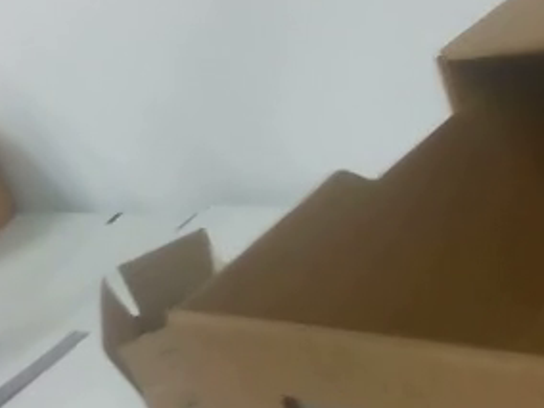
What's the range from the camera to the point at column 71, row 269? ~1.362 m
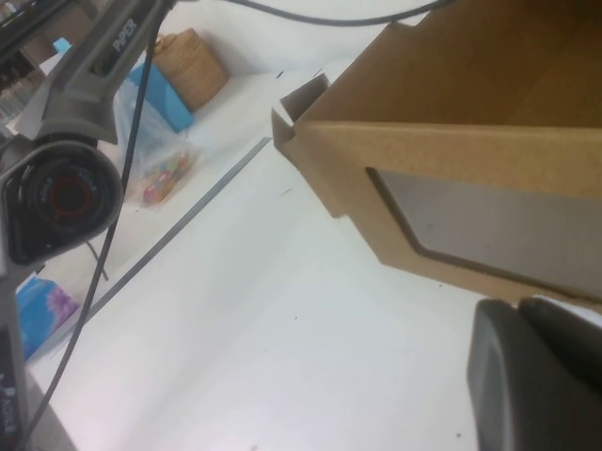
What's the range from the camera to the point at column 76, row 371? ~0.851 m
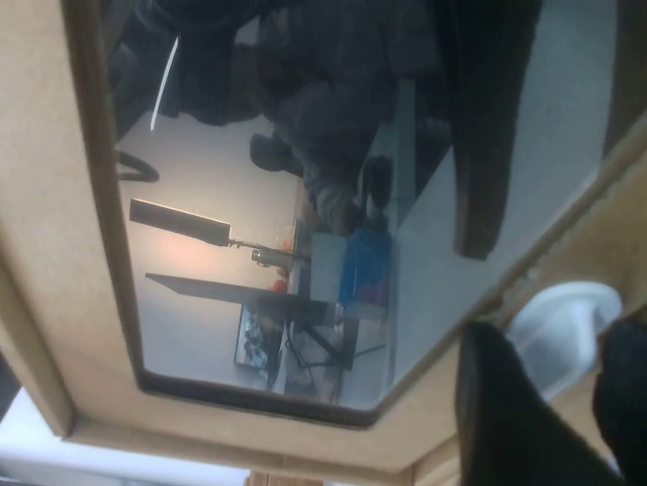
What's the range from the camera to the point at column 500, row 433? ~0.060 m
